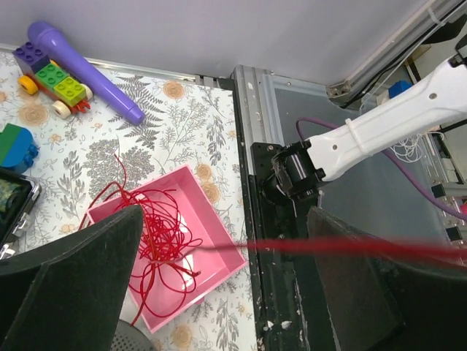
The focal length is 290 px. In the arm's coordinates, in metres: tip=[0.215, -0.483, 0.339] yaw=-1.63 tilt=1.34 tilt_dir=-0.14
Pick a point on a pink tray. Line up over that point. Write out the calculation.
Pink tray: at (217, 266)
Spot straight below the gripper: (153, 278)
Error right in the image ≈ 0.096 m
Error up in the image ≈ 0.022 m
Image right, in the arm's axes = (cos(yaw), sin(yaw)) = (cos(-1.63), sin(-1.63)) = (-0.059, -0.998)
Image up, in the arm's axes = (-sin(yaw), cos(yaw)) = (0.998, -0.059)
Move = error right · image right + error up · image up = 0.096 · (-0.059, -0.998) + 0.022 · (0.998, -0.059) = (0.016, -0.097) m
New position = tip + move = (0.215, -0.483) + (0.016, -0.097) = (0.231, -0.580) m
Length of the move = √(0.016² + (-0.097)²) = 0.098 m
Lined up before moving (within 0.02 m)? 0.098 ≥ 0.02, so no
